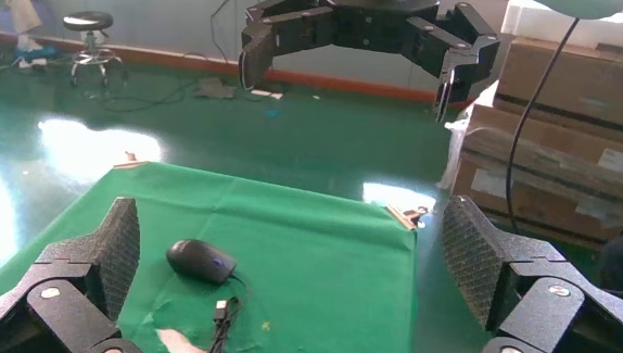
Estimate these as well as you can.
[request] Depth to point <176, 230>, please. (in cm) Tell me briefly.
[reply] Point <176, 230> sits about 72.5 centimetres away.
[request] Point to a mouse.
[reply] <200, 259>
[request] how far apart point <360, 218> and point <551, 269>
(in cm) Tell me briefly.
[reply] Straight line: 69.2 centimetres.
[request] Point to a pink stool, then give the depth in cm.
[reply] There isn't a pink stool in this view.
